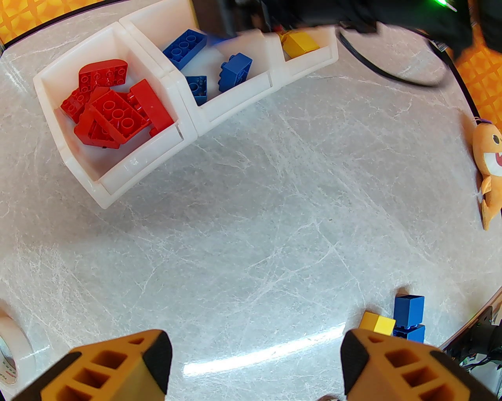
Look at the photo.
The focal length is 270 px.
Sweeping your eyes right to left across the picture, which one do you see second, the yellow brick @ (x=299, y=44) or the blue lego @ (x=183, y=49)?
The blue lego
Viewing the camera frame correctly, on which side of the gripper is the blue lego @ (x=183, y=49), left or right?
Left
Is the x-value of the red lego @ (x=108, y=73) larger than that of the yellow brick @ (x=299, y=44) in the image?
No
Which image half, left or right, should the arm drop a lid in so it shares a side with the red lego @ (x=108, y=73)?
Left
